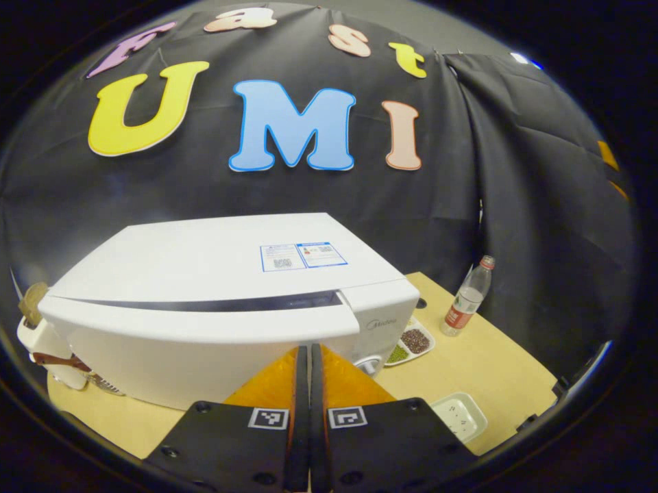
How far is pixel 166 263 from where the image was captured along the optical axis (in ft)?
0.64

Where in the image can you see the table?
[486,356]

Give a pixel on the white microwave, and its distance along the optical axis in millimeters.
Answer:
(212,301), 152 millimeters

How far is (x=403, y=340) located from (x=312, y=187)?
0.50 meters

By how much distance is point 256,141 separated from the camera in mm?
467

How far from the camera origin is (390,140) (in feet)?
2.08

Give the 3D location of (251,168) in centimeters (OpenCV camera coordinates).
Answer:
(-18.8, -22.5, 49.2)

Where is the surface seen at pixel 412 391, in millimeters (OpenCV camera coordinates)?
(168, 304, 303)

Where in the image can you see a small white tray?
(458, 414)

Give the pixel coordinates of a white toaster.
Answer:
[49,346]

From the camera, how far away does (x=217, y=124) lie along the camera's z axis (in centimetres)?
40.6

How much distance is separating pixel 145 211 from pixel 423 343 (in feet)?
2.47

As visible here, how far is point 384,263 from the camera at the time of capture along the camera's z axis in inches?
9.39

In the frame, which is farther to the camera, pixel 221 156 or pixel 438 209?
pixel 438 209

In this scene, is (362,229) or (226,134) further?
(362,229)

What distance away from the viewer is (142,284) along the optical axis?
0.15 meters

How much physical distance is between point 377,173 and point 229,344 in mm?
670

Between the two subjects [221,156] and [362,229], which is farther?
[362,229]

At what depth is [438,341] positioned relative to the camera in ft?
1.41

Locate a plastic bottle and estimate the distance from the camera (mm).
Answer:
[469, 298], 391 mm

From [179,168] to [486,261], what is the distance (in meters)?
0.72

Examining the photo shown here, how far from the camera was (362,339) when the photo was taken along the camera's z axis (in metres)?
0.20
